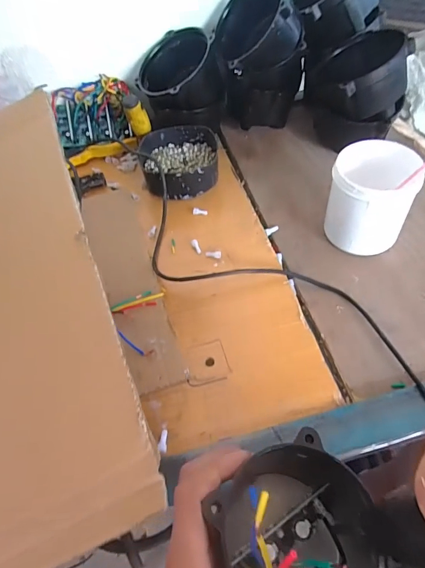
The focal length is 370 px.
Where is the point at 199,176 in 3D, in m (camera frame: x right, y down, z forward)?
(-0.018, -0.154, 0.536)

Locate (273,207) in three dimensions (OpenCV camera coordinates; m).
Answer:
(0.090, -0.112, 0.550)

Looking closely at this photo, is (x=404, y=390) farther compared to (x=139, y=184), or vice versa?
(x=139, y=184)

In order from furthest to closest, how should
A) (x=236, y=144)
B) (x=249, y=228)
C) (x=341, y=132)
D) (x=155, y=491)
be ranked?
1. (x=236, y=144)
2. (x=341, y=132)
3. (x=249, y=228)
4. (x=155, y=491)

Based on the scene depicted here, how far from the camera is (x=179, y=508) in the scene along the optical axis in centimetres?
21.6

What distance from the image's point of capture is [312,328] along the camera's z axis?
0.43 meters

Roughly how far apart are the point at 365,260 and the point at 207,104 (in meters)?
0.35

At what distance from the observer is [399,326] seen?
0.41 m

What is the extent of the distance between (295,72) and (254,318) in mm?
426

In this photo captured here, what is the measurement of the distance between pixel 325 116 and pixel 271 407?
0.45 m

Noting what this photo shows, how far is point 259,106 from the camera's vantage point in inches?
23.97

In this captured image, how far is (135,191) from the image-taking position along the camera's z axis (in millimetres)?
591

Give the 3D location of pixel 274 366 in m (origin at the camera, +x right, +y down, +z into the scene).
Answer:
(0.066, 0.088, 0.395)

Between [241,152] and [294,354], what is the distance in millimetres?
386

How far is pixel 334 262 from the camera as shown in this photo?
477 millimetres

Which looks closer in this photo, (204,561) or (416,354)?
(204,561)

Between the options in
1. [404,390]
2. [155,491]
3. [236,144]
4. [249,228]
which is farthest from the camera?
[236,144]

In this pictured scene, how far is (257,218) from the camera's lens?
53.1 centimetres

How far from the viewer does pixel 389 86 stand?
1.679 ft

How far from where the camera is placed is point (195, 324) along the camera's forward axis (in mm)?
433

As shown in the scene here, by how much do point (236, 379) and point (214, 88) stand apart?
46.5 centimetres

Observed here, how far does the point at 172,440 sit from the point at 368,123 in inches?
19.81

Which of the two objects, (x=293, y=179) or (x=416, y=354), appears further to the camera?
(x=293, y=179)
